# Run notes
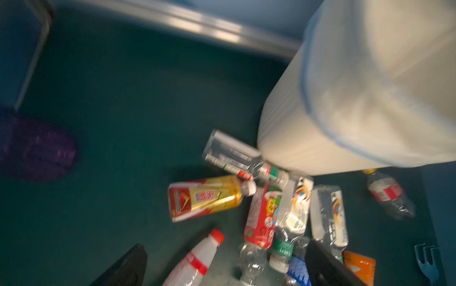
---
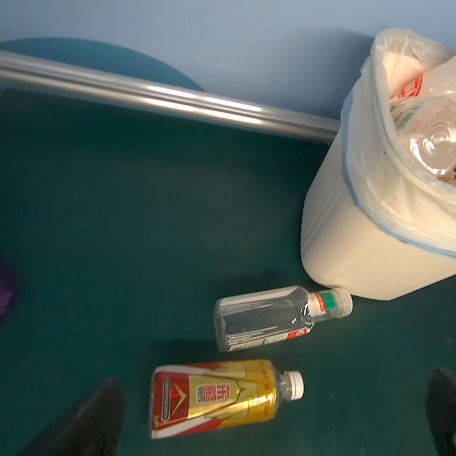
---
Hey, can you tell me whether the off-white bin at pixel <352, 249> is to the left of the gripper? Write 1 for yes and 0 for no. 0
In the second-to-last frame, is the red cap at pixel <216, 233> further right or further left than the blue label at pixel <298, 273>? left
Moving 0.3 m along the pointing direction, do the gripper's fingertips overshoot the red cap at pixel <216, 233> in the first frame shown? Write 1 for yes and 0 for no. 1
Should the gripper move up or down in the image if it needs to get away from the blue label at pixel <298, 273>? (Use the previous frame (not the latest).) up
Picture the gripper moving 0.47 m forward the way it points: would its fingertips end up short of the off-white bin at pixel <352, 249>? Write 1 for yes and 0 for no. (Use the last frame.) 0
